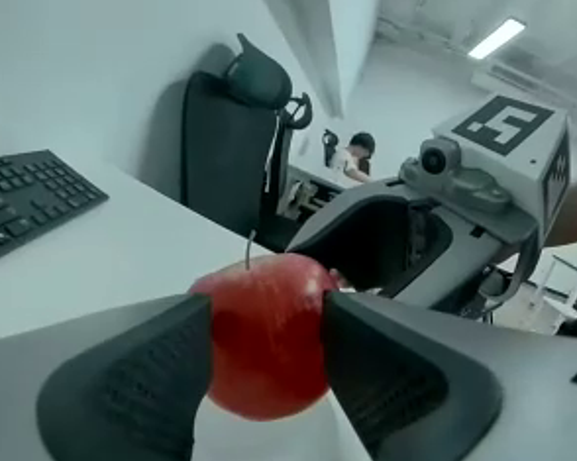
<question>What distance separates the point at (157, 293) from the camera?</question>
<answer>Maybe 301 mm.</answer>
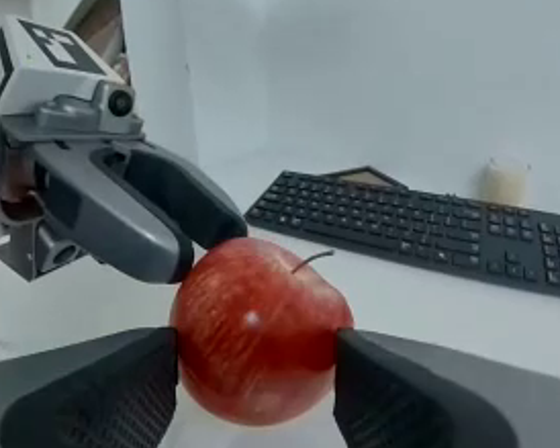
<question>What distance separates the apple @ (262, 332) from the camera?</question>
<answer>Maybe 101 mm.</answer>
